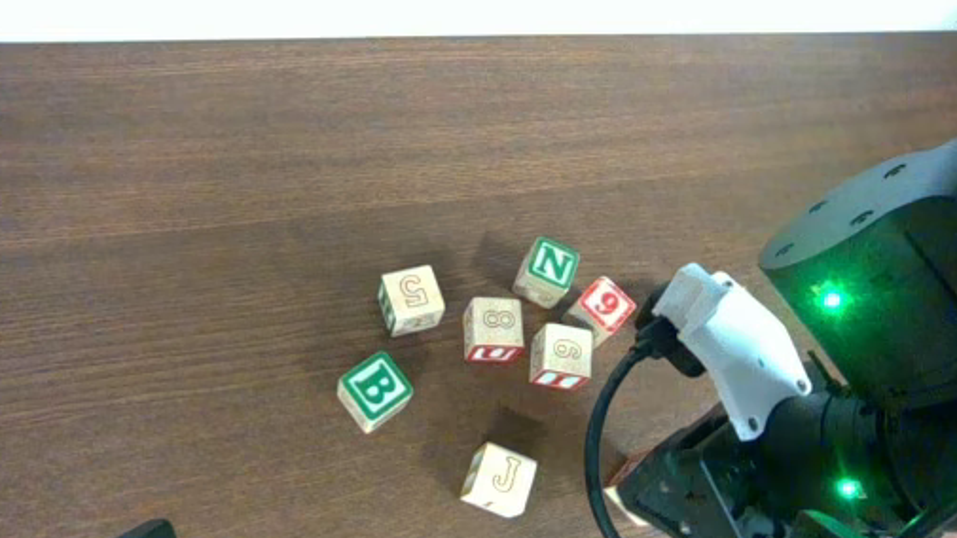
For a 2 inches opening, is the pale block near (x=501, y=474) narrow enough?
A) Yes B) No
A
